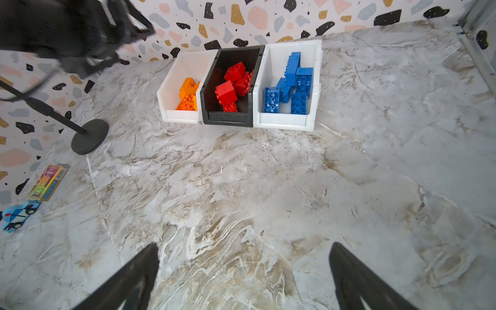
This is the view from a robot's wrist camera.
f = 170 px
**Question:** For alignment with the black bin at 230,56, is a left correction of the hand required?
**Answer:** Yes

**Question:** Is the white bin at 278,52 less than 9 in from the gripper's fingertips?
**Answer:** No

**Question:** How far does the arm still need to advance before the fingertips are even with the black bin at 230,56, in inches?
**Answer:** 17.0 in from the fingertips.

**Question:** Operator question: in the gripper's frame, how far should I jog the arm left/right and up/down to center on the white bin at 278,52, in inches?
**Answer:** Shift 3.2 in to the right and 4.0 in up.

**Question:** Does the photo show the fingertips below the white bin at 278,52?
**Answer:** Yes.

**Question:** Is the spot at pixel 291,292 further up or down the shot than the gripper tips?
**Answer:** In the shot, the spot at pixel 291,292 appears further down.

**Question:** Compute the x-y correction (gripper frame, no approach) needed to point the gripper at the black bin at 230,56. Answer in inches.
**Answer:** In gripper coordinates, pointing the fingers straight at the black bin at 230,56 calls for a shift of 1.2 in to the left and 3.7 in up.

